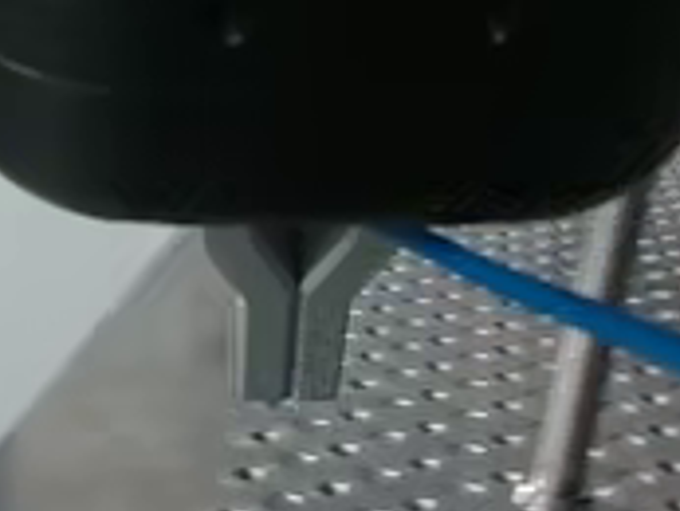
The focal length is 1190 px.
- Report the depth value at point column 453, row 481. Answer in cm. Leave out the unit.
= 29.0
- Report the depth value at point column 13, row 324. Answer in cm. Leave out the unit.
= 134.8
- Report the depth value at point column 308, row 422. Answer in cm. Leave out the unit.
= 31.1
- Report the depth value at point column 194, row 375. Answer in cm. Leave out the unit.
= 33.0
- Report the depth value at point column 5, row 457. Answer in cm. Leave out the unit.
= 27.4
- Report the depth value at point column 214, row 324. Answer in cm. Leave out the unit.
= 36.6
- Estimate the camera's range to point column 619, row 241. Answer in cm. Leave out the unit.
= 26.0
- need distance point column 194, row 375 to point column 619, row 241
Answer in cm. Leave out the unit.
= 12.6
